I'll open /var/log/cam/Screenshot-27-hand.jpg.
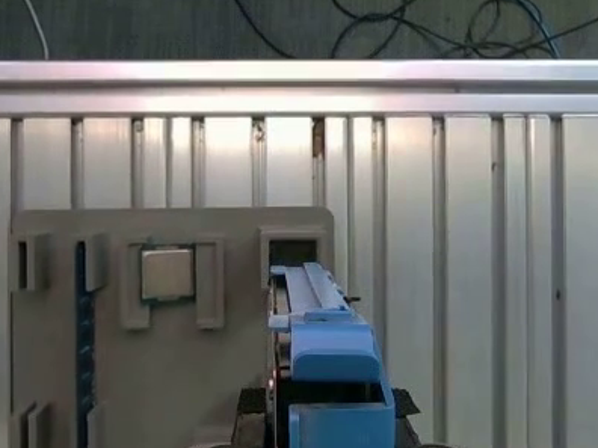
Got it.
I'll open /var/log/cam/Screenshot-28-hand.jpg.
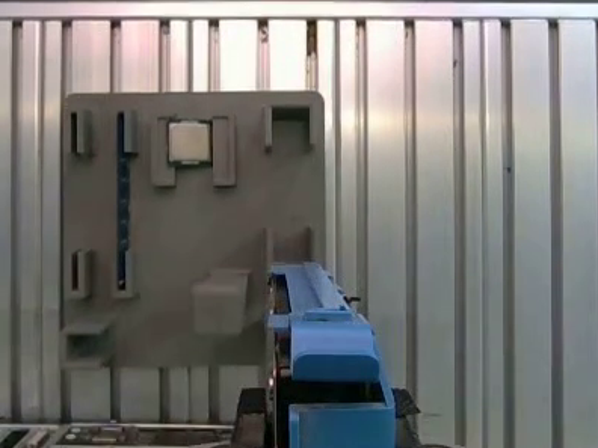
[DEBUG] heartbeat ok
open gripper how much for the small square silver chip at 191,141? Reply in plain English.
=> From the image, the width of the small square silver chip at 191,141 is estimated at 3.3 centimetres.
